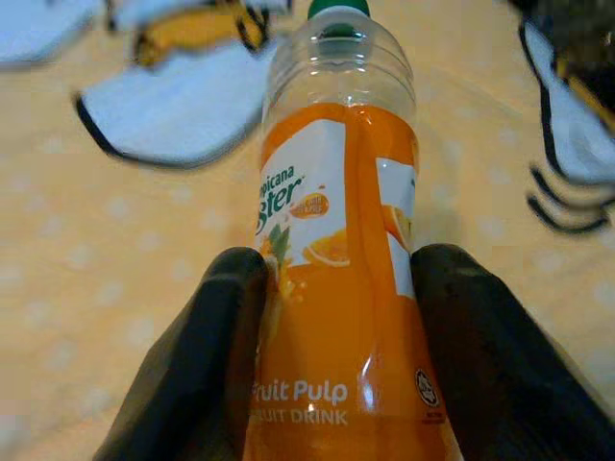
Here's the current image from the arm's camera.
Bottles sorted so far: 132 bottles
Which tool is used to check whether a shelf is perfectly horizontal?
A spirit level
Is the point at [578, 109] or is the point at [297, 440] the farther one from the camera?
point at [578, 109]
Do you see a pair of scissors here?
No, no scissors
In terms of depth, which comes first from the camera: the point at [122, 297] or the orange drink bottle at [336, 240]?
orange drink bottle at [336, 240]
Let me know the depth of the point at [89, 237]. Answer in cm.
18.1
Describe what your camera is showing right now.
A plastic bottle of Tropicana Twister orange fruit drink with a green cap sits between two dark gripper fingers, over a yellowish spotted cloth with cartoon-like shapes.
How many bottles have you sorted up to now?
I have sorted 132 bottles so far.
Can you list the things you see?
A drink bottle, patterned fabric, dark gripper fingers
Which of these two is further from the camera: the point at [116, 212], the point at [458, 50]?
point at [458, 50]
